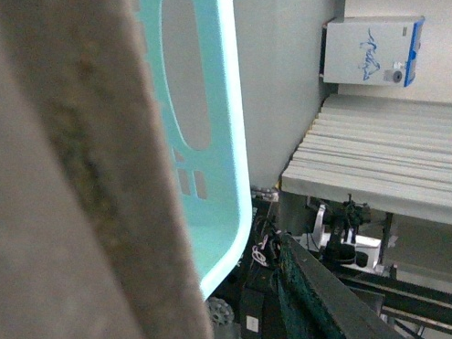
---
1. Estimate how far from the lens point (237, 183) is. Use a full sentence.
In this image, the depth of point (237, 183) is roughly 26 cm.
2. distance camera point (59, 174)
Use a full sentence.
The estimated depth of point (59, 174) from the camera is 11 cm.
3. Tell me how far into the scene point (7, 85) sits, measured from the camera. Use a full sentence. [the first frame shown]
Along the camera's viewing axis, point (7, 85) is 11 cm out.
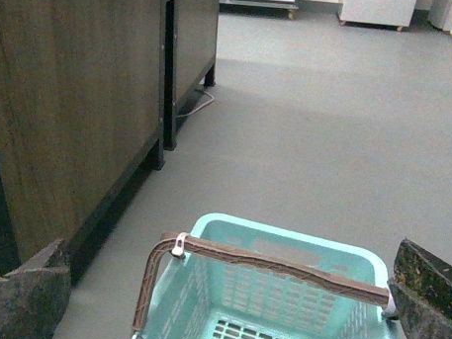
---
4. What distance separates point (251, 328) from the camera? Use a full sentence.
The scene depth at point (251, 328) is 68 cm.
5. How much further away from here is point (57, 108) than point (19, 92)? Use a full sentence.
With point (19, 92) set to zero depth, point (57, 108) sits at 9 cm.
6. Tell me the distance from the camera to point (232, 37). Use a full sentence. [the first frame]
The camera sees point (232, 37) at a depth of 22 cm.
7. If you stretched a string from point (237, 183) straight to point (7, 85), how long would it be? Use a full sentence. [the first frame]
In the real scene, point (237, 183) and point (7, 85) are separated by 17 cm, point to point.
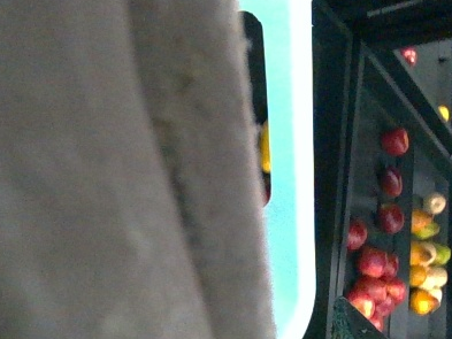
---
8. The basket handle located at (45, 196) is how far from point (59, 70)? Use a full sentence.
The straight-line distance between point (59, 70) and the basket handle located at (45, 196) is 2 cm.
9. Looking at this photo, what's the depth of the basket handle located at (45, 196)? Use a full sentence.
The estimated depth of the basket handle located at (45, 196) from the camera is 8 cm.
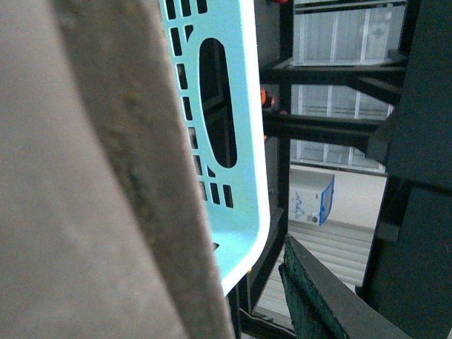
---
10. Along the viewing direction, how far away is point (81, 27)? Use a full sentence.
The distance between the lens and point (81, 27) is 8 cm.
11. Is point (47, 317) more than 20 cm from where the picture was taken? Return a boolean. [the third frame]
false
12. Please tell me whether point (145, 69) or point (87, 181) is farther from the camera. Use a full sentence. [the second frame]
Of the pair point (145, 69) and point (87, 181), the one farther out is point (145, 69).
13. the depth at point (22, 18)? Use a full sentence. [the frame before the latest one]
Looking through the camera, point (22, 18) is about 8 cm away.
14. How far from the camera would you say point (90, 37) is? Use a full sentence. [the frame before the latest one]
The depth of point (90, 37) is 9 cm.
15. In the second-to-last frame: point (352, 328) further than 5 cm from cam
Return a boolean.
true
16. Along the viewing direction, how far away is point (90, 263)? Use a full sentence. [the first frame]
The range from the camera to point (90, 263) is 10 cm.
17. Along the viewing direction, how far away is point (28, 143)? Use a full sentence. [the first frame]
Looking through the camera, point (28, 143) is about 11 cm away.
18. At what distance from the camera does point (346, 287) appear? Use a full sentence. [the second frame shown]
Measured from the camera, point (346, 287) is 39 cm away.
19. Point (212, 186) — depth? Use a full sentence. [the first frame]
The depth of point (212, 186) is 27 cm.
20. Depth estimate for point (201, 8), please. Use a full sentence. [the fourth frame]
The camera is separated from point (201, 8) by 22 cm.
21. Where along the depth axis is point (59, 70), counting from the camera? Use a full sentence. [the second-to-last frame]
The range from the camera to point (59, 70) is 9 cm.
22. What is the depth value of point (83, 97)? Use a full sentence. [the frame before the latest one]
The z-distance from the camera to point (83, 97) is 9 cm.
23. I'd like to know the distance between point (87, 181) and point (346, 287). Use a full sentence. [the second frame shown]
As the crow flies, point (87, 181) to point (346, 287) is 49 cm.
